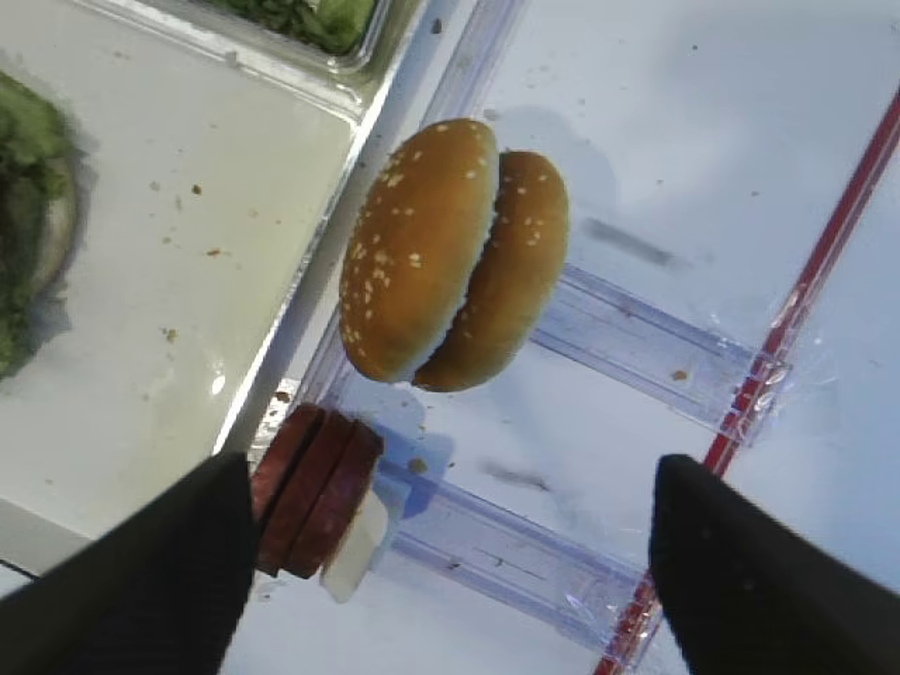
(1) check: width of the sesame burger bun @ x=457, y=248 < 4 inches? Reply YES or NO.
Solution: YES.
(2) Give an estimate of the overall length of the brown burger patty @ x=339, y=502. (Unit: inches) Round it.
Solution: About 2 inches.
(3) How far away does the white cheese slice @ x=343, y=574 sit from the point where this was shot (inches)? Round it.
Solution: About 10 inches.
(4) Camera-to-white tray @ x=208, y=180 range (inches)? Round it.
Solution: About 11 inches.
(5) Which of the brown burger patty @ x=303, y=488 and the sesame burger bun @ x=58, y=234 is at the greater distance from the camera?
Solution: The sesame burger bun.
